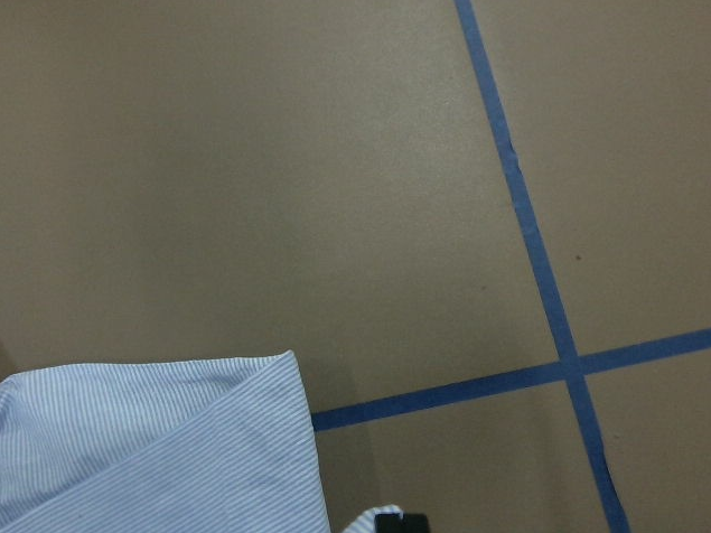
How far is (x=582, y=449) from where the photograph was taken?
0.875 ft

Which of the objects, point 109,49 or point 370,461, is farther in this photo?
point 109,49

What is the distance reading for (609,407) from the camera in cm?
27.0

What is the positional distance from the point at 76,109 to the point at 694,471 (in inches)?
16.50

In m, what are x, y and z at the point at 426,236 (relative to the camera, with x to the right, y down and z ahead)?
(0.041, -0.017, 0.300)

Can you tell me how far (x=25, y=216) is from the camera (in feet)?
1.072

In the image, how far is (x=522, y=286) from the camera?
288 mm

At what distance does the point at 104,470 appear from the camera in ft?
0.922

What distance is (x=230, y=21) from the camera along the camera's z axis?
1.136 feet

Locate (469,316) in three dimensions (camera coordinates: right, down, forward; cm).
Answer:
(6.3, 2.8, 28.7)

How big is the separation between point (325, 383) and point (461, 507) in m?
0.095

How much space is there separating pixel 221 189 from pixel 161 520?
188mm

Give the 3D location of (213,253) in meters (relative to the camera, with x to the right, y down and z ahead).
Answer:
(-0.085, -0.008, 0.309)

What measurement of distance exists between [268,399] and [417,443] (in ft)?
0.270

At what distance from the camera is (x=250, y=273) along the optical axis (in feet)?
0.998

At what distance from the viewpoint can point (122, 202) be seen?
322 mm

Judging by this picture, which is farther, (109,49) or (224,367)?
(109,49)

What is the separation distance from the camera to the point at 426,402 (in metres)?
0.279

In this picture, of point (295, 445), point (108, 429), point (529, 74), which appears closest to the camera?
point (295, 445)

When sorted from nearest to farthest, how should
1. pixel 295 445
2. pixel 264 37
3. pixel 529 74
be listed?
pixel 295 445 < pixel 529 74 < pixel 264 37

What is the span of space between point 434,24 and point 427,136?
0.079 meters

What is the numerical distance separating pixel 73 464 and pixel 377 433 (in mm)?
168

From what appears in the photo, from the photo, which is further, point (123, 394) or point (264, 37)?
point (264, 37)
